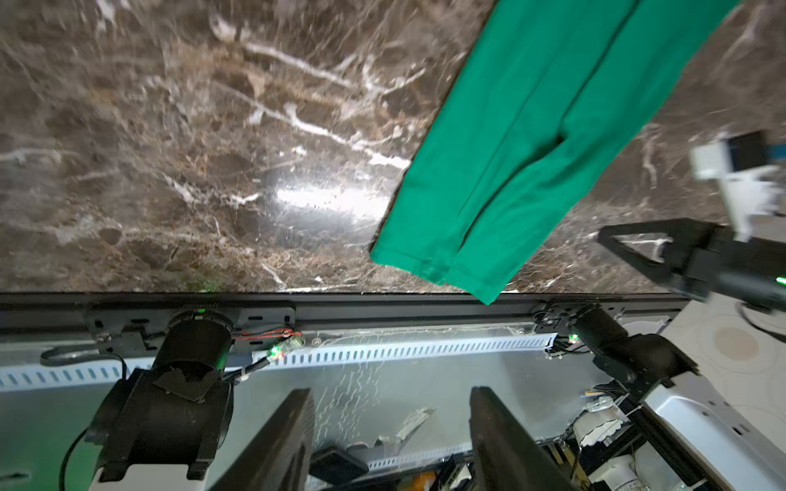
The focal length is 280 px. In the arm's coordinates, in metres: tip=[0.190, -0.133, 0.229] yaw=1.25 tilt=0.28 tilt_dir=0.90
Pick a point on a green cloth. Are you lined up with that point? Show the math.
Green cloth: at (569, 75)
Going straight down, the gripper lands at: (332, 178)
Error right in the picture: about 0.247 m
Error up in the picture: about 0.082 m
Picture right, in the arm's axes = (cos(yaw), sin(yaw)) = (cos(1.25), sin(1.25)) = (0.315, 0.949)
Picture up, in the arm's axes = (-sin(yaw), cos(yaw)) = (-0.949, 0.315)
Move = error right * picture right + error up * picture up = 0.247 * (0.315, 0.949) + 0.082 * (-0.949, 0.315) = (0.000, 0.260) m
Target = tip + move = (0.190, -0.133) + (0.000, 0.260) = (0.190, 0.127) m
Length of the move = sqrt(0.000^2 + 0.260^2) = 0.260 m
Lined up (within 0.02 m)? 0.260 >= 0.02, so no
